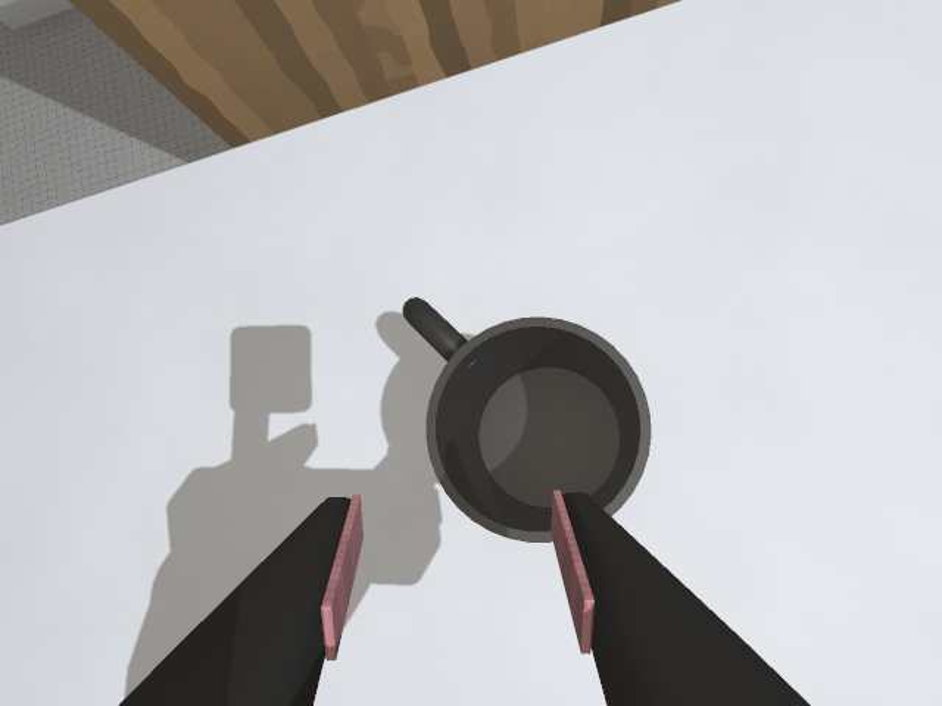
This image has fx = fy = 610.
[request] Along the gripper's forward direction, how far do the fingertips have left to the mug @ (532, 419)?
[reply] approx. 14.1 centimeters
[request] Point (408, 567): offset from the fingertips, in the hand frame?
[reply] left: 2.2 centimeters, down: 11.0 centimeters, forward: 12.3 centimeters
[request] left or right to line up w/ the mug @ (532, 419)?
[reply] right
